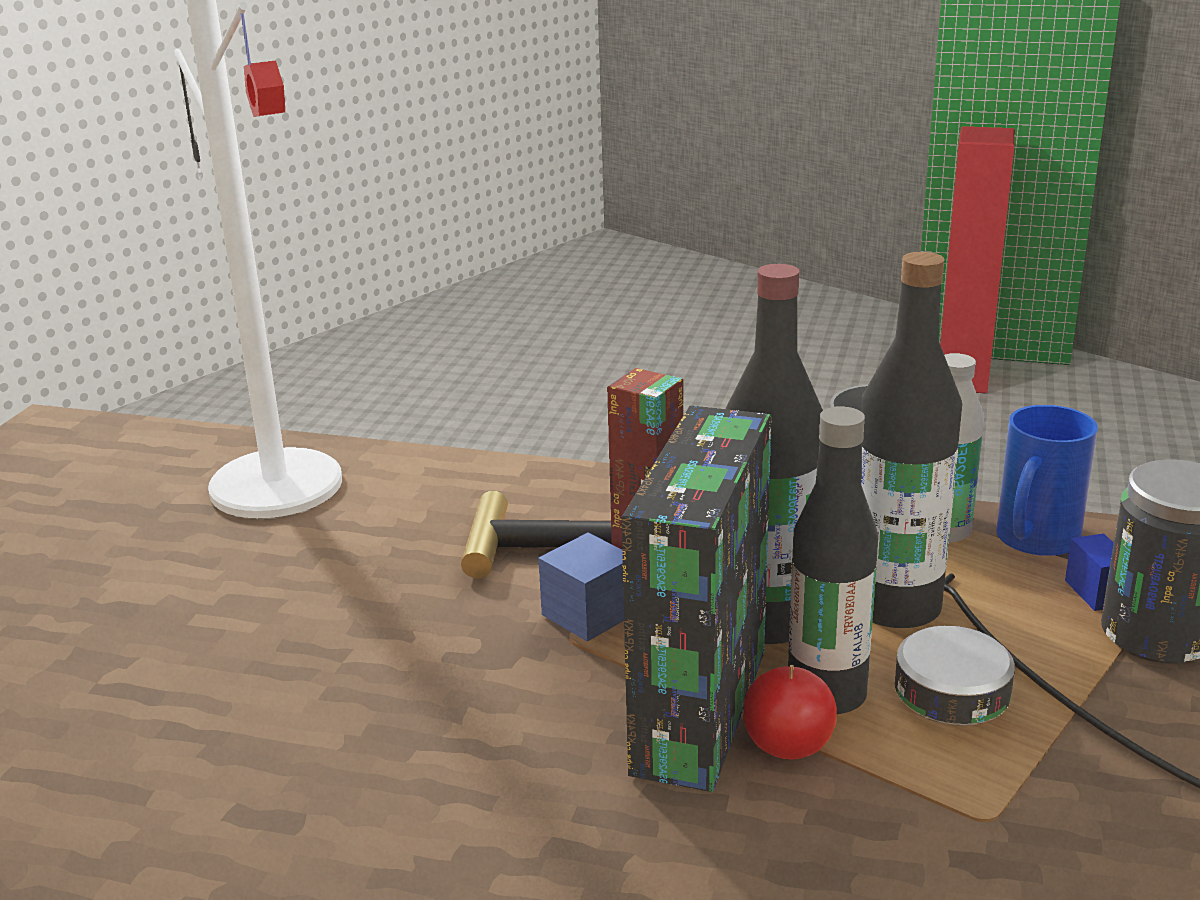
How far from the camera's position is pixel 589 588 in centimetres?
109.3

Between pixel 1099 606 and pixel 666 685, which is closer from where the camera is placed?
pixel 666 685

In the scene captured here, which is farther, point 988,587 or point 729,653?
point 988,587

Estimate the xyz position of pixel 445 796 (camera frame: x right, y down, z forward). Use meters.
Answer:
(-0.107, 0.241, 0.957)

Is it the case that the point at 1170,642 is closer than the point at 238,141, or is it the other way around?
the point at 1170,642

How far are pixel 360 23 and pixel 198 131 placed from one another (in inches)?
23.76

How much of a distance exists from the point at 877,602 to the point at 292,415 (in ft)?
9.000

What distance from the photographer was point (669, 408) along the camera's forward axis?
1079 millimetres

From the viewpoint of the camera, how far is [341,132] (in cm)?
400.1

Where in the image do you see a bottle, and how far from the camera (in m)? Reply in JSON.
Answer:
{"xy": [835, 566], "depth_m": 0.962}

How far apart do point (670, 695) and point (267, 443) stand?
57.5cm

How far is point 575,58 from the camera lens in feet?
15.158

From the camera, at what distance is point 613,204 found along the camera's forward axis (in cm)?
490.5

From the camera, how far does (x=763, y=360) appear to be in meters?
1.017

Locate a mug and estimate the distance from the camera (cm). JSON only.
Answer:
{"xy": [1045, 478], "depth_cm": 117.5}

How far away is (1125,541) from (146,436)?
98.9 centimetres

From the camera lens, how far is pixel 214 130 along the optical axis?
46.91 inches

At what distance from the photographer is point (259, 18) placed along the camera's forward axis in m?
3.694

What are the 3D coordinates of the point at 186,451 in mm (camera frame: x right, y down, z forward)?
(-433, 2, 1444)
